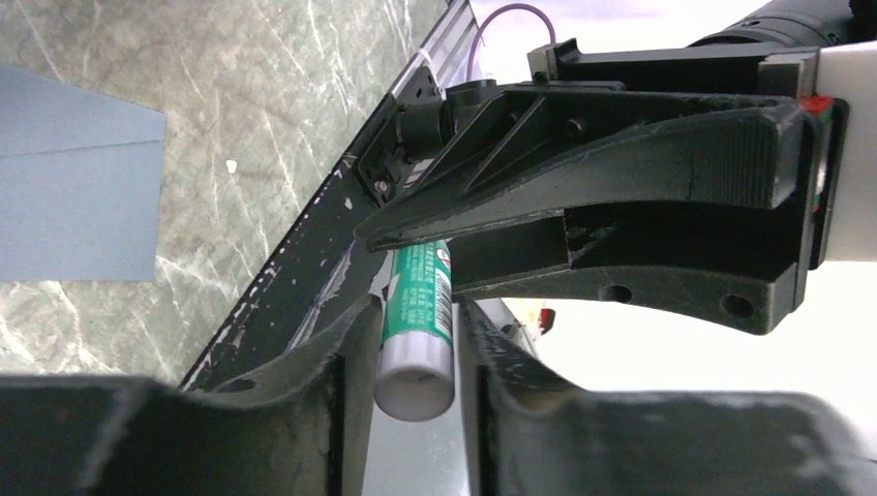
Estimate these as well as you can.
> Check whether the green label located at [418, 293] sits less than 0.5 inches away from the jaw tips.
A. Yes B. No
B
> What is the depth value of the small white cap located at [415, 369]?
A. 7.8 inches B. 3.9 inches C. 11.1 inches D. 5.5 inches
B
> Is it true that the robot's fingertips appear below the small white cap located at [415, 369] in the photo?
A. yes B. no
B
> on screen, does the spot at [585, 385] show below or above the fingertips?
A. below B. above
A
